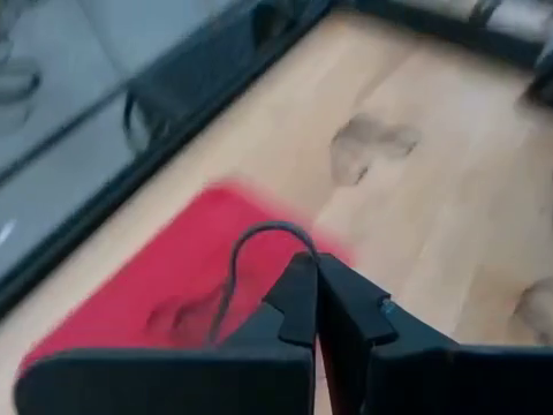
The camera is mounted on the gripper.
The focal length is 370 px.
Prompt: From the point at [195, 301], how far is the point at [84, 23]? Report lengths in inches.
Response: 96.6 inches

Prompt: Depth estimate for the point at [438, 361], please. Report lengths in inches.
Response: 1.5 inches

Prompt: depth of the point at [121, 213] relative to the point at [250, 211], how much more
Report lengths in inches.
Response: 2.2 inches

Prompt: Would you say the point at [310, 332] sits under 5 inches away from the camera?
Response: yes

Prompt: Under 1 inch from the camera, the point at [334, 295]?
Response: no

Prompt: Distance between the point at [250, 211] and the point at [310, 332] please
Report lengths in inches.
Response: 9.2 inches

